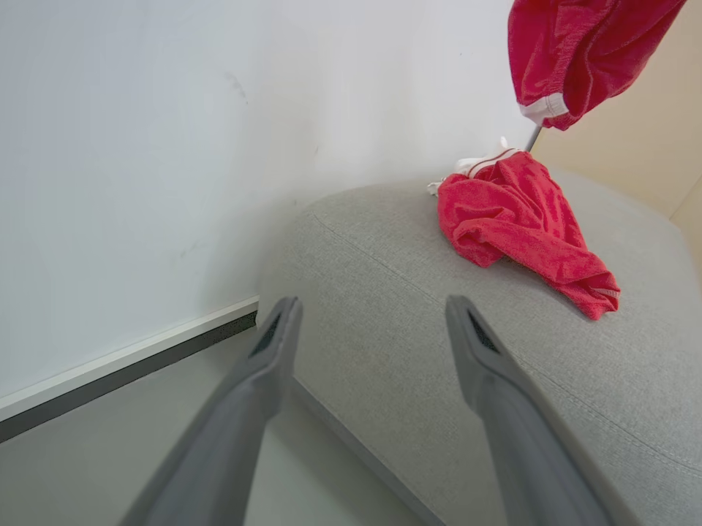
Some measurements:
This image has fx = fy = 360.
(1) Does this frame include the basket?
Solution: No
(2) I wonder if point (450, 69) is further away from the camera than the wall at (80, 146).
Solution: Yes
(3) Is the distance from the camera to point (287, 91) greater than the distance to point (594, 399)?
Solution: Yes
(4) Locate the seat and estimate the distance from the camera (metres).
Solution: (394, 370), 0.38 metres
